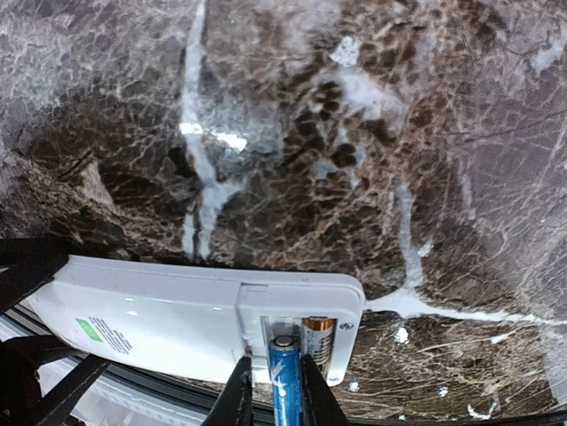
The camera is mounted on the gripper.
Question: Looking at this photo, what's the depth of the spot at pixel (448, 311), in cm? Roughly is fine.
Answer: Roughly 9 centimeters from the viewpoint.

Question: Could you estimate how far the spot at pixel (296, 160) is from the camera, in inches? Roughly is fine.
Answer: Depth: 3 inches.

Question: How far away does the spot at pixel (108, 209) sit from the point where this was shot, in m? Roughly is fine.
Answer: Roughly 0.09 meters from the viewpoint.

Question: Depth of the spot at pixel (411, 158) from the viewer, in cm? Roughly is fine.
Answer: 6 centimeters or so.

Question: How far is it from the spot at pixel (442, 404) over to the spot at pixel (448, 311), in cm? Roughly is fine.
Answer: About 10 centimeters.

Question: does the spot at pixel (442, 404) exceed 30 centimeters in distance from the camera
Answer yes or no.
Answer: No.

